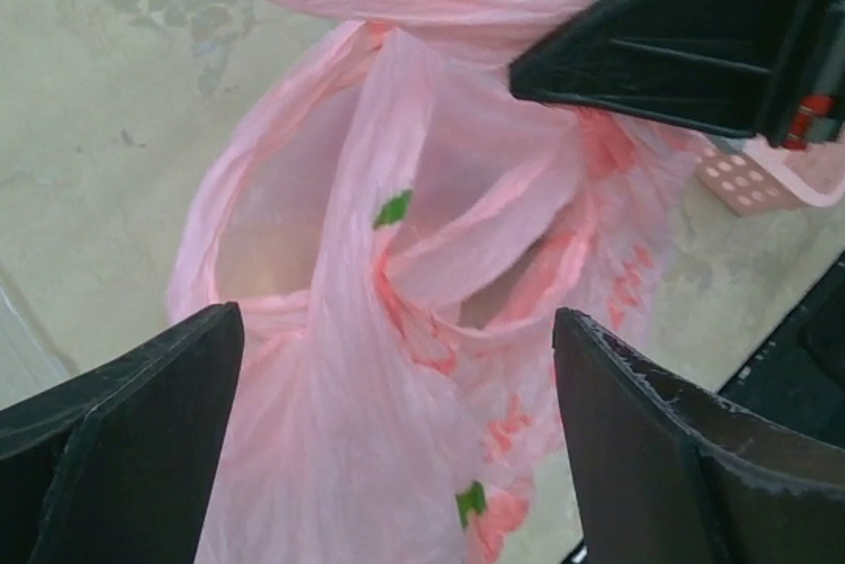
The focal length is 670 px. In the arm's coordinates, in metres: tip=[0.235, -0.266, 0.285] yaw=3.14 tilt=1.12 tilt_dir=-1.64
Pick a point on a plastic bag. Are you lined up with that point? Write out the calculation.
Plastic bag: pixel (373, 256)
Going straight down, the gripper lands at: (371, 346)
Offset right in the picture ≈ -0.001 m
Offset up in the picture ≈ 0.028 m
Picture right, in the arm's axes = (cos(yaw), sin(yaw)) = (cos(3.14), sin(3.14)) = (-1.000, 0.002)
Picture up, in the arm's axes = (-sin(yaw), cos(yaw)) = (-0.002, -1.000)
Move = offset right * picture right + offset up * picture up = -0.001 * (-1.000, 0.002) + 0.028 * (-0.002, -1.000) = (0.001, -0.028) m
New position = tip + move = (0.235, -0.266) + (0.001, -0.028) = (0.236, -0.294) m
Length of the move = sqrt(0.001^2 + (-0.028)^2) = 0.028 m
Lined up (within 0.02 m)? 0.028 >= 0.02, so no
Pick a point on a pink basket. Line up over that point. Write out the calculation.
Pink basket: pixel (764, 180)
Going straight down, the gripper lands at: (371, 346)
Offset right in the picture ≈ 0.252 m
Offset up in the picture ≈ 0.116 m
Picture right, in the arm's axes = (cos(yaw), sin(yaw)) = (cos(3.14), sin(3.14)) = (-1.000, 0.002)
Picture up, in the arm's axes = (-sin(yaw), cos(yaw)) = (-0.002, -1.000)
Move = offset right * picture right + offset up * picture up = 0.252 * (-1.000, 0.002) + 0.116 * (-0.002, -1.000) = (-0.252, -0.115) m
New position = tip + move = (0.235, -0.266) + (-0.252, -0.115) = (-0.017, -0.381) m
Length of the move = sqrt((-0.252)^2 + (-0.115)^2) = 0.277 m
Already lined up (within 0.02 m)? 0.277 >= 0.02, so no
